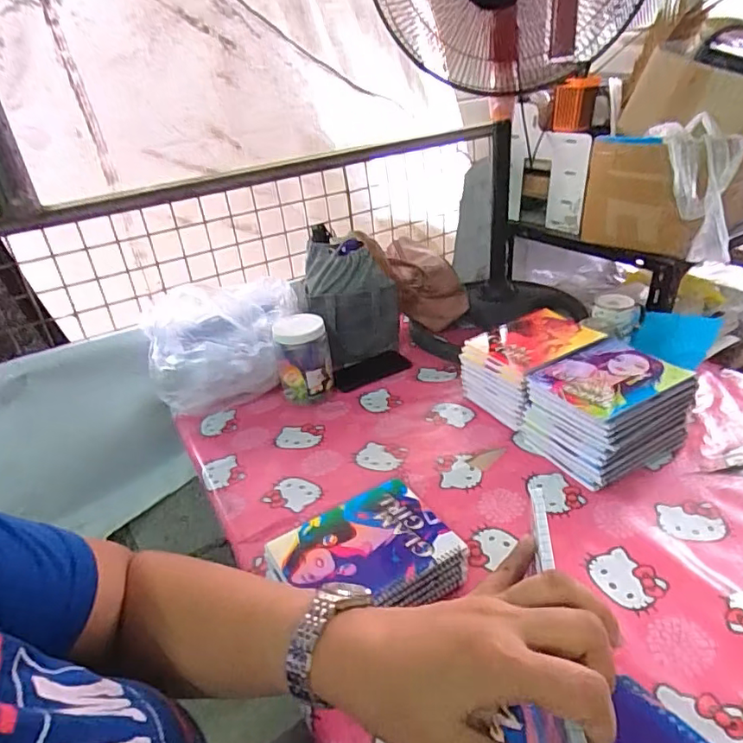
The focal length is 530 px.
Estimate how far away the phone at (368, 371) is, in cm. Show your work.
Edge pixels: (334, 387), (408, 359)
Physical size across the view ≈ 16.3 cm
Size in the image = √((408 - 334)² + (387 - 359)²) = 79 px
Distance from the camera = focal length · physical size / size in the image = 530 · 16.3 / 79 = 109.4 cm
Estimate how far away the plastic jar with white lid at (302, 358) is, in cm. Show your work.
Edge pixels: (296, 313), (311, 401)
Physical size across the view ≈ 16.9 cm
Size in the image = √((311 - 296)² + (401 - 313)²) = 89 px
Distance from the camera = focal length · physical size / size in the image = 530 · 16.9 / 89 = 100.6 cm
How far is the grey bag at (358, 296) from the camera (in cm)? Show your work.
Edge pixels: (340, 243), (340, 369)
Physical size across the view ≈ 26.3 cm
Size in the image = 369 - 243 = 126 px
Distance from the camera = focal length · physical size / size in the image = 530 · 26.3 / 126 = 110.6 cm
